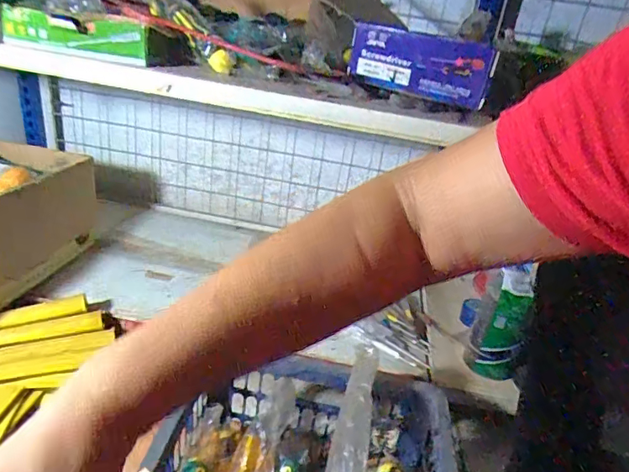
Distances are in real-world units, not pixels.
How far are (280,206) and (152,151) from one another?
30.6 centimetres

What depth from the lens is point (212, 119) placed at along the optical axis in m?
1.00

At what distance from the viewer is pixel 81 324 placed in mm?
699

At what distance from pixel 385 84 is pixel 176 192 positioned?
62.6 centimetres

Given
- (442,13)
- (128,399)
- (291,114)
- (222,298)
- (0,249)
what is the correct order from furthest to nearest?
1. (442,13)
2. (0,249)
3. (291,114)
4. (222,298)
5. (128,399)

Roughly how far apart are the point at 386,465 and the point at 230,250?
543 mm

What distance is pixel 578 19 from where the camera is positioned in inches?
33.69

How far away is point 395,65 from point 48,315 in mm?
595

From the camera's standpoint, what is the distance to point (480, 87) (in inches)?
22.30

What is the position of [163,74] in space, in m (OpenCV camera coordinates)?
(-0.191, -0.205, 0.610)

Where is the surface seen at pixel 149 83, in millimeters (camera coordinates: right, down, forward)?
(-212, -195, 618)

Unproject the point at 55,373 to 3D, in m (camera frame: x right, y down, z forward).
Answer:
(-0.360, 0.190, 0.669)

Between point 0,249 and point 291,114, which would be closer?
point 291,114

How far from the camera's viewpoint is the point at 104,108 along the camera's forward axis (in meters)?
0.96

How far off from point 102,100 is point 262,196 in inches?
15.16

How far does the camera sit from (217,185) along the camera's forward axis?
43.57 inches

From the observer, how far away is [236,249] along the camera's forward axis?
1.01 meters

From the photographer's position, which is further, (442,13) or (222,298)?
(442,13)

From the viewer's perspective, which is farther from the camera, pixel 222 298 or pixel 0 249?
pixel 0 249

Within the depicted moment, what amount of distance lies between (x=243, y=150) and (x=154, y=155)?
0.640 ft

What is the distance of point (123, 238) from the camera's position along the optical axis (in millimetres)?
917

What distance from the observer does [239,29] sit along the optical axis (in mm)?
635

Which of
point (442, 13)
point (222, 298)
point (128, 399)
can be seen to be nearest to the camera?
point (128, 399)
